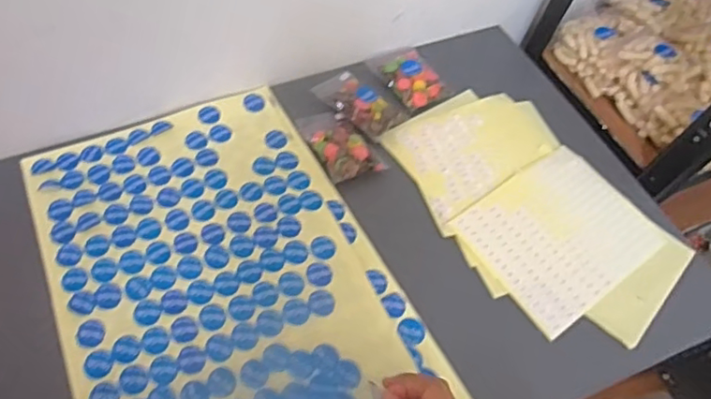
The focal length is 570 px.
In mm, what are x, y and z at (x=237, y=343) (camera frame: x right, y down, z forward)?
(-123, 147, 590)

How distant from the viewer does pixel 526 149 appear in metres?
0.757

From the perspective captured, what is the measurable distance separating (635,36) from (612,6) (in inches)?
3.26

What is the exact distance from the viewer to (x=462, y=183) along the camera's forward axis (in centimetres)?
72.5

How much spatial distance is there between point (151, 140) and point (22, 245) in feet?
0.632

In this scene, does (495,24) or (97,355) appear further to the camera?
(495,24)

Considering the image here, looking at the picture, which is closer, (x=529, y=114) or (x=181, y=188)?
(x=181, y=188)

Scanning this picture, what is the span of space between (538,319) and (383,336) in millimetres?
169

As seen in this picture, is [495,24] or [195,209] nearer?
[195,209]

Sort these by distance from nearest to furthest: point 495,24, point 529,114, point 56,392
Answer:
point 56,392 → point 529,114 → point 495,24

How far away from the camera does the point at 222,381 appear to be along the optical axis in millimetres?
570

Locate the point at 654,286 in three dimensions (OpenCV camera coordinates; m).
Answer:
(0.325, 0.093, 0.688)

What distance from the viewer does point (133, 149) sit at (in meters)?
0.679

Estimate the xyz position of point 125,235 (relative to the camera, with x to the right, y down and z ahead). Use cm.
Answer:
(-26.0, 4.1, 62.3)

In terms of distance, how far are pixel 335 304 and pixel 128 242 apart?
240 mm

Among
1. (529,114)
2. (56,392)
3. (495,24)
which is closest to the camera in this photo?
(56,392)

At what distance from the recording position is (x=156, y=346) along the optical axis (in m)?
0.571

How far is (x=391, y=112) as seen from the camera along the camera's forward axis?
0.748m

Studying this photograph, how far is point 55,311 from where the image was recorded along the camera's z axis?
56.9 centimetres

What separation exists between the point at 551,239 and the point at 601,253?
0.185 feet

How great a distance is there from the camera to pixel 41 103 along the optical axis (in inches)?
35.47

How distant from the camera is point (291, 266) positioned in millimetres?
638
